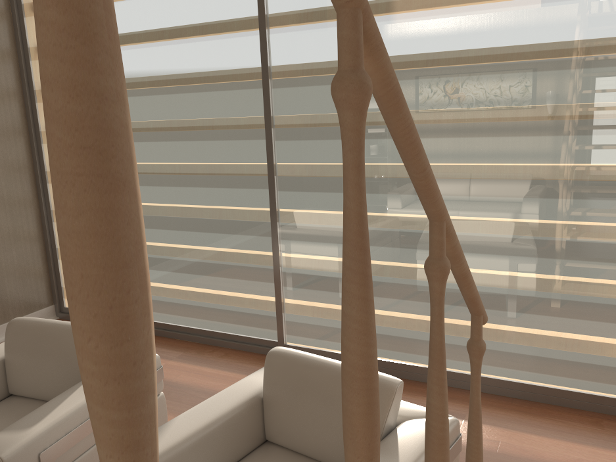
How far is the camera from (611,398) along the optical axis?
3083mm

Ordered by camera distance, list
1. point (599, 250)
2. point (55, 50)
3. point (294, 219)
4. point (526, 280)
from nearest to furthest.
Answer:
point (55, 50), point (599, 250), point (526, 280), point (294, 219)

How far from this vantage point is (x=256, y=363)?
3912 millimetres

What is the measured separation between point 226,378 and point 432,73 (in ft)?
7.29

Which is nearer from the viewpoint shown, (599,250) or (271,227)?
(599,250)

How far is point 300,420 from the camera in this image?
7.13ft

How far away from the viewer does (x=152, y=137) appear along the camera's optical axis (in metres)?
4.13

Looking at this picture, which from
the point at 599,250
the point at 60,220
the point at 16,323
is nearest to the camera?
the point at 60,220

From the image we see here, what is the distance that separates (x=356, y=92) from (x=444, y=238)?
52 cm

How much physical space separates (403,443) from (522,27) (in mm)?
2112

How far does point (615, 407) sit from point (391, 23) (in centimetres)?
237

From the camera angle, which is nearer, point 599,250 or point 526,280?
point 599,250

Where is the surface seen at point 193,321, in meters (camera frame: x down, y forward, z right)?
(0.67, 4.32, -0.85)

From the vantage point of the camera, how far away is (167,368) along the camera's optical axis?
3900 millimetres

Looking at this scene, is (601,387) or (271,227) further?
(271,227)

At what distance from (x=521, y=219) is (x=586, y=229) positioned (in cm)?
31

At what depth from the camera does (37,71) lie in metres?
4.50

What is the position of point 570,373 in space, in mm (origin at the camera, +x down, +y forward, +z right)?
(769, 3154, 1414)

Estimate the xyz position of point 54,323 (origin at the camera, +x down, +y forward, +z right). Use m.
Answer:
(0.43, 2.72, -1.19)

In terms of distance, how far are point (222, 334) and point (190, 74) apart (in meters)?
1.83

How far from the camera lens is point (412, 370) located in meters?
3.57

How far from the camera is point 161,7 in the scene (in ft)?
12.7

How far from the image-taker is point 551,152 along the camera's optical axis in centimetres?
297
